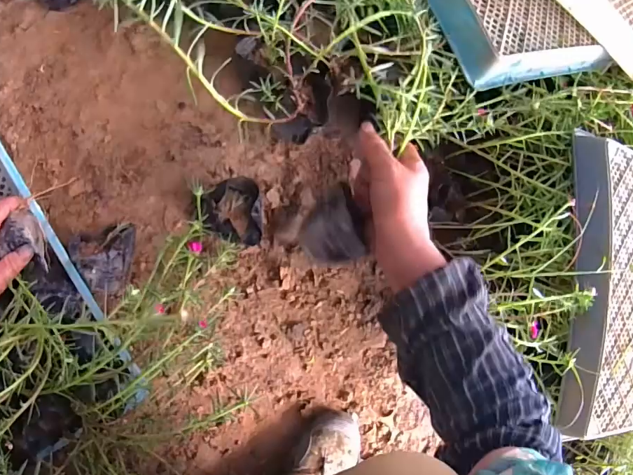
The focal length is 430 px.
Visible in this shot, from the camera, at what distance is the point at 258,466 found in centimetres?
53.3

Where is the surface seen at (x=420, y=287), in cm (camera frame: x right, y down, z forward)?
(8.9, 4.0, 35.8)

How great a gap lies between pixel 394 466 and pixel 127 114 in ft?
1.528

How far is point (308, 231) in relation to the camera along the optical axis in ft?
1.423

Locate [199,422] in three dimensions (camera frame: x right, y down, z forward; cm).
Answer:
(-14.6, 24.0, 51.0)

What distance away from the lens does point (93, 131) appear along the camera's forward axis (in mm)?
461

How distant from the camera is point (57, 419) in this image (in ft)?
1.331

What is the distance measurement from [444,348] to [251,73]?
36.2 centimetres

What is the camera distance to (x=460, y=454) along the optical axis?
32.4 centimetres

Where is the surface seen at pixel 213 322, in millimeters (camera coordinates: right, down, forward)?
(-126, 104, 510)

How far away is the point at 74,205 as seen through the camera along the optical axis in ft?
1.497

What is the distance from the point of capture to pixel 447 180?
1.866ft

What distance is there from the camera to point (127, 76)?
1.547 ft

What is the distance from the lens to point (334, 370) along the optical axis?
0.566 meters
